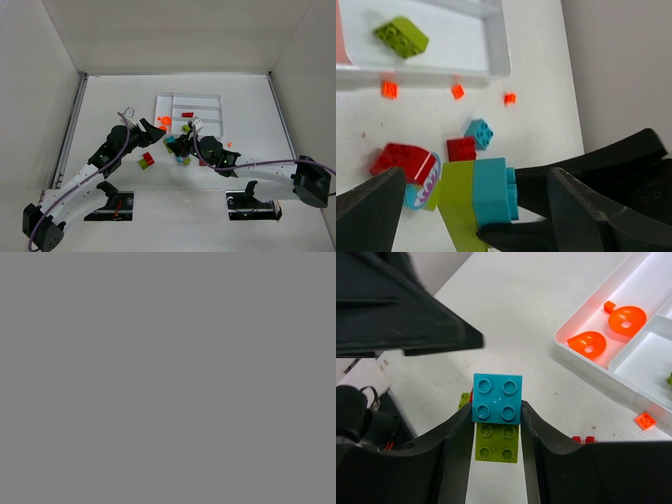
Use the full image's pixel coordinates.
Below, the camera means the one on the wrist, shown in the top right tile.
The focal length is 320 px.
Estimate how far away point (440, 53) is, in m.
0.41
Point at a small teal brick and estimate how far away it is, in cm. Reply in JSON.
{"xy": [480, 133], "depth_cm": 42.8}
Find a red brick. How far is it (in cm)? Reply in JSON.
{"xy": [461, 148], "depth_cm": 40.3}
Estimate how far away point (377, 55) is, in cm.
33.3
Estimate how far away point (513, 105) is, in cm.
54.0
